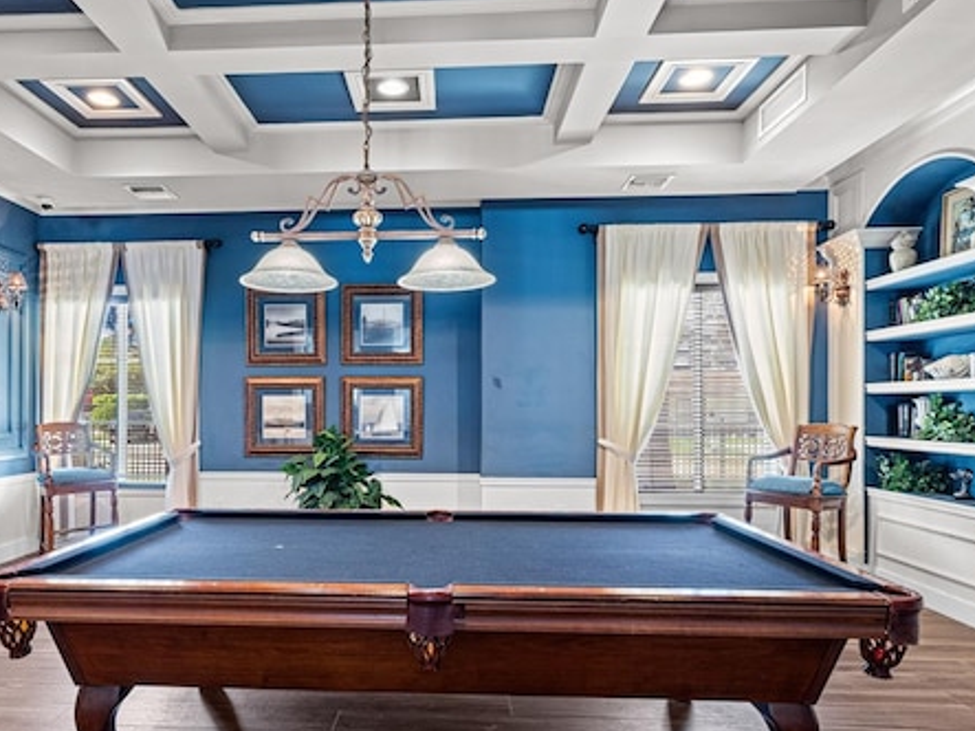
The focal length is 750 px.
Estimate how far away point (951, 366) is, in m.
4.367
